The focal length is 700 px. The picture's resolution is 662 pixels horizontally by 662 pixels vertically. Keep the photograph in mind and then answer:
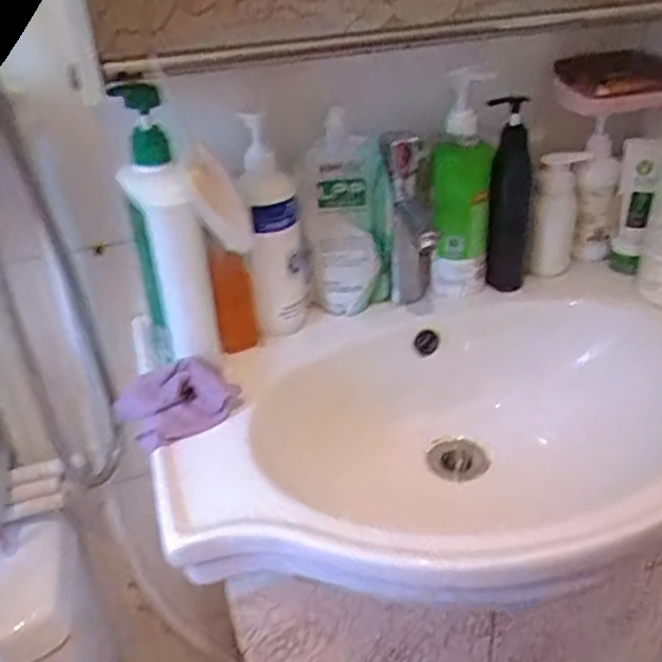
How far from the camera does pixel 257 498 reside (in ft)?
1.873

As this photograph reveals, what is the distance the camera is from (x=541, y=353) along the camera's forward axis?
813 millimetres

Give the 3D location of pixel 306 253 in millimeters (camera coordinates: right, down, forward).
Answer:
(-27, -87, 779)

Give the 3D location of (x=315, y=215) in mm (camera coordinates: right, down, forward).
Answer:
(-17, -125, 753)

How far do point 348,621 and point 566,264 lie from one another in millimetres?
490

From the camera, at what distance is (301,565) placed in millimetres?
543

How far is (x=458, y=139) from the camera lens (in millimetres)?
757

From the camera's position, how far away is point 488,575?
51.3 centimetres

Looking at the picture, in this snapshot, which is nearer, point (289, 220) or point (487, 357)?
point (289, 220)

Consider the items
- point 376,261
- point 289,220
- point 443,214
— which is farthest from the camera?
point 443,214

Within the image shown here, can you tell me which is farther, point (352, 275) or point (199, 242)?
point (352, 275)

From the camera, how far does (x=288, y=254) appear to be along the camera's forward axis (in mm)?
720

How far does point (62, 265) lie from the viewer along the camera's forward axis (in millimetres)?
714

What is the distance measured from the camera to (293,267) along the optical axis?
0.738 meters

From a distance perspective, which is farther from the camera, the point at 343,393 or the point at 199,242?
the point at 343,393

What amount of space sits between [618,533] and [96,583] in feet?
2.488

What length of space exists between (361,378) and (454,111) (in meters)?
0.308

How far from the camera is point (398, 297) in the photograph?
2.706 feet

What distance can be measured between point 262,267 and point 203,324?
90 millimetres

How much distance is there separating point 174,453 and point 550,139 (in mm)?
590

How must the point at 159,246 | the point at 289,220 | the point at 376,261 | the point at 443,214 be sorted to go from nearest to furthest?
1. the point at 159,246
2. the point at 289,220
3. the point at 376,261
4. the point at 443,214

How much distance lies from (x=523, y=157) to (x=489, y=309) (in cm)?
17.8

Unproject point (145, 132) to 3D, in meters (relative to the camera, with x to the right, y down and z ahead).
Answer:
(-0.164, -0.176, 0.617)
